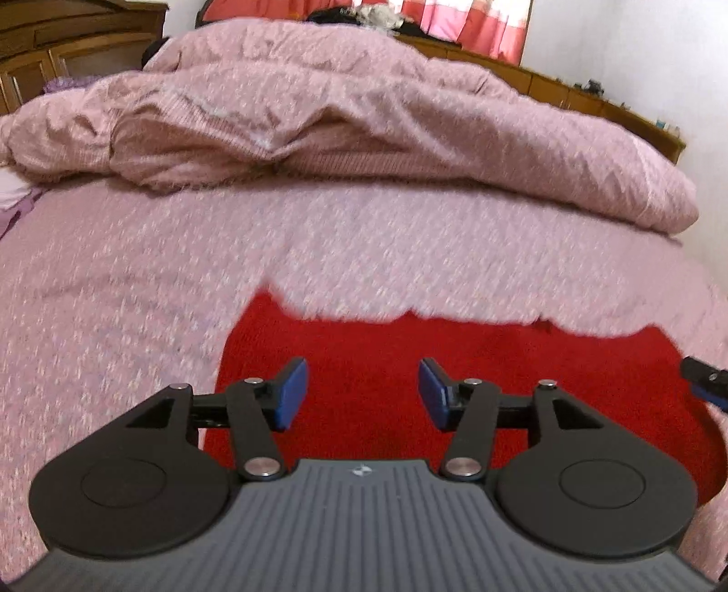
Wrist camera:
Between the pink bedsheet at <137, 296> and the red cloth at <455, 364>, the distance is 0.31 metres.
Comparing how far the pink bedsheet at <137, 296> and the surface at <447, 106> are from the camera, the nearer is the pink bedsheet at <137, 296>.
The red cloth at <455, 364> sits 0.27 metres from the camera.
The surface at <470, 392> lies at roughly 0.10 metres from the camera.
Between the surface at <175, 248> and the surface at <506, 80>, the more distant from the lens is the surface at <506, 80>.
The estimated depth of the surface at <184, 46> from the camera is 0.75 metres.
Between the surface at <404, 336> and the surface at <286, 42>, the one closer to the camera is the surface at <404, 336>.
